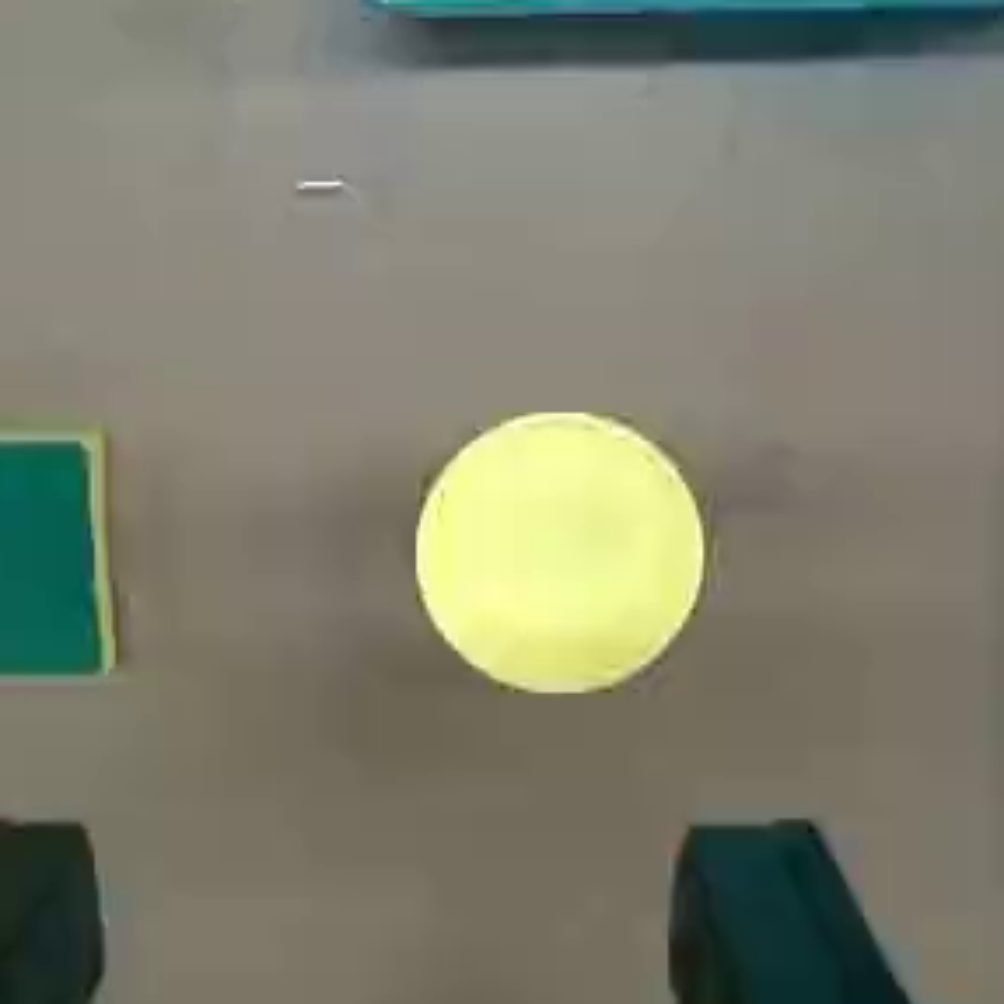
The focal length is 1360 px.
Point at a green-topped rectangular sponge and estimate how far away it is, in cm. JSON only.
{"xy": [19, 498], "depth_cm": 58.7}
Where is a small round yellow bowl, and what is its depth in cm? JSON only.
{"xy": [561, 536], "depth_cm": 57.5}
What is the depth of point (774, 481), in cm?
60.3
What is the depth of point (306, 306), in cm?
58.8
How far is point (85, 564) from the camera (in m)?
0.591
